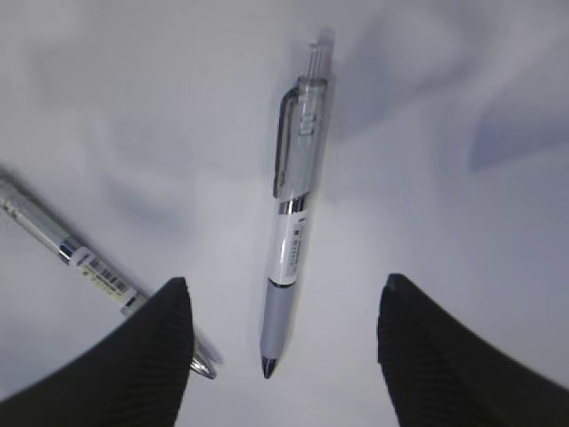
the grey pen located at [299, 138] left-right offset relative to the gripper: right: 7 millimetres
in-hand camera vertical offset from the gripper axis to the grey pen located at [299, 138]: up: 27 millimetres
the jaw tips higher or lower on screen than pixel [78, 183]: lower
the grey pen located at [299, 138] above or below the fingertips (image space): above
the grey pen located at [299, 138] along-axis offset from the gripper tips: 52 millimetres
